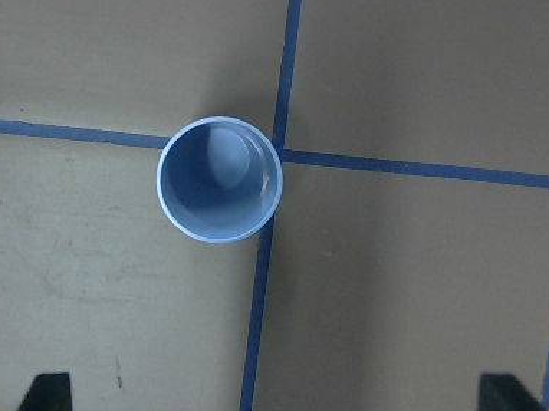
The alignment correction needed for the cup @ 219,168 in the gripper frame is 1.4cm left and 0.3cm up.
